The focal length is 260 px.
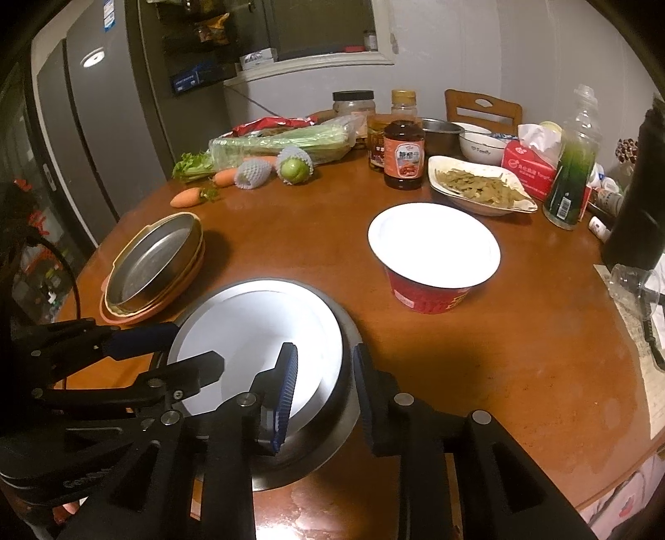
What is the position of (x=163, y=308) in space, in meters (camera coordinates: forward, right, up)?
(0.237, -0.178, -0.027)

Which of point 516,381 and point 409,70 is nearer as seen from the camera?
point 516,381

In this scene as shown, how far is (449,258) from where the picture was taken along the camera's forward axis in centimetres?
20.0

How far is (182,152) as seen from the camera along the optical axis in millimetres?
867

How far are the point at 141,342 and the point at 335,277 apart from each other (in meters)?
0.176

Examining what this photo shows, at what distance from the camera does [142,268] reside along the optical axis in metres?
0.263

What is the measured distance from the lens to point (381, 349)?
0.187 m

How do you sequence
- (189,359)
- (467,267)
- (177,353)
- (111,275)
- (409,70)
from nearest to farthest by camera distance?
(189,359) < (177,353) < (467,267) < (111,275) < (409,70)

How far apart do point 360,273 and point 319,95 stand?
4.305ft

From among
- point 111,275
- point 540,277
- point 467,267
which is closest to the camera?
point 467,267

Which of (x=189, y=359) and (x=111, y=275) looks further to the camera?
(x=111, y=275)

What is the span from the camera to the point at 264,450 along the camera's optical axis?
0.066 m

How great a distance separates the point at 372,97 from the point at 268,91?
99.7 cm

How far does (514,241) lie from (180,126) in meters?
1.204

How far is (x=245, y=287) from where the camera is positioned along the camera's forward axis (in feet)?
0.562

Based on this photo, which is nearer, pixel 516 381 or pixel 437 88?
pixel 516 381

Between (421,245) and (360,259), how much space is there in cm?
6.7

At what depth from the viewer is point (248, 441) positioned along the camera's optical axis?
0.064m

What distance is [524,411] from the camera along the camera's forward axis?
5.08 inches

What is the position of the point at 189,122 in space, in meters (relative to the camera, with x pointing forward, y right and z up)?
(0.861, -0.624, 0.727)

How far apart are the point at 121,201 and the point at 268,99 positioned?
36.80 inches

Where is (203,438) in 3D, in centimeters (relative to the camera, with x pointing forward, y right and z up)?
(6.4, -4.0, -4.9)

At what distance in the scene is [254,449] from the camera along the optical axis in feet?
0.216
